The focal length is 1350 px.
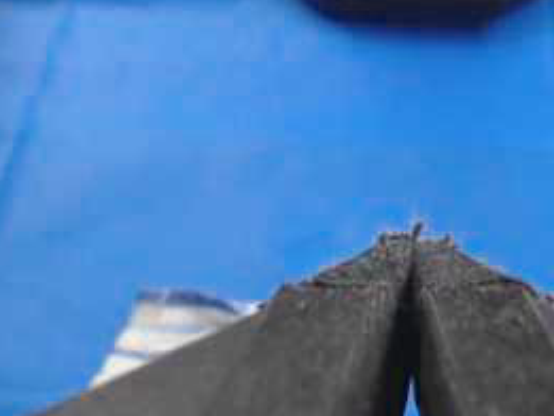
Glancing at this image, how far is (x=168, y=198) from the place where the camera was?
0.677m

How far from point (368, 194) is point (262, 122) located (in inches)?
3.38

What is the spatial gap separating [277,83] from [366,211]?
0.406 ft

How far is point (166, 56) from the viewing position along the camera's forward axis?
781mm

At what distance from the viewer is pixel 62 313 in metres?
0.139

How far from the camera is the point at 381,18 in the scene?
797 millimetres

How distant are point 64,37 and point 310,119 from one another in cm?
16.9

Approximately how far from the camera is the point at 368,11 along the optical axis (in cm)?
79.7

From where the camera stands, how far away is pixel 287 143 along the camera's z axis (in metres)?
0.710

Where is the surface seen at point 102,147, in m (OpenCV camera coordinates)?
(-0.090, -0.032, 0.716)

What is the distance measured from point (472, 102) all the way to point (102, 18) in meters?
0.232

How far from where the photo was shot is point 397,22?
79.4cm

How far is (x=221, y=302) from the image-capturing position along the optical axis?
0.595 metres

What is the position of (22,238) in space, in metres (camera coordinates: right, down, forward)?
(-0.121, 0.015, 0.655)

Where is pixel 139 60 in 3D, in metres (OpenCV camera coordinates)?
(-0.078, -0.084, 0.778)

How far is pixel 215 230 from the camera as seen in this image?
25.74 inches
